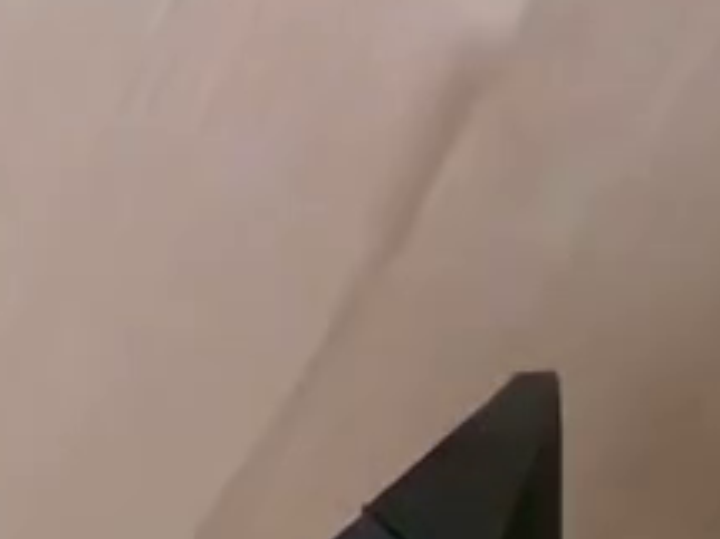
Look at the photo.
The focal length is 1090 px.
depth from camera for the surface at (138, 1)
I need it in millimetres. 164
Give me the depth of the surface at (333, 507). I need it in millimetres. 156
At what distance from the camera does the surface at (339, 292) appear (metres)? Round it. 0.15
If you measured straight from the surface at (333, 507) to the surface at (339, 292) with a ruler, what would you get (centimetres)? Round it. 3
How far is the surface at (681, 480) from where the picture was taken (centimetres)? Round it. 14
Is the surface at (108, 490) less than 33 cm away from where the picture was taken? Yep
